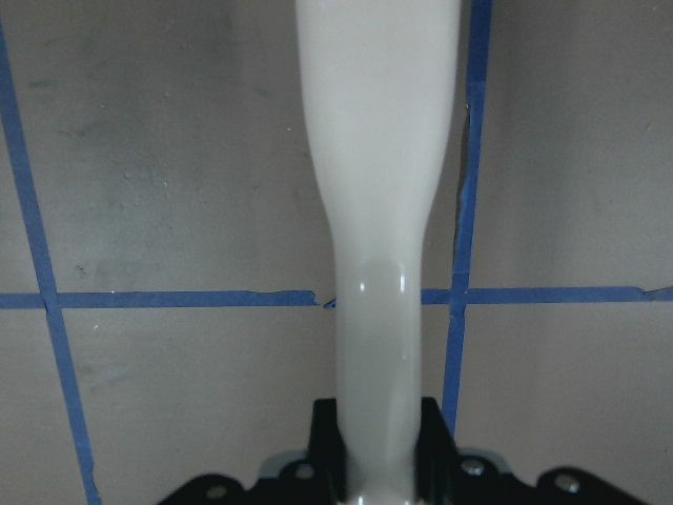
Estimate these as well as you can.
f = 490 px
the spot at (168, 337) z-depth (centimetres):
29.2
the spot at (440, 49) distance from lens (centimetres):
11.7
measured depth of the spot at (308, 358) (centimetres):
29.8
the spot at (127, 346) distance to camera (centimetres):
29.4
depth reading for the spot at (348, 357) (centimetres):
13.1
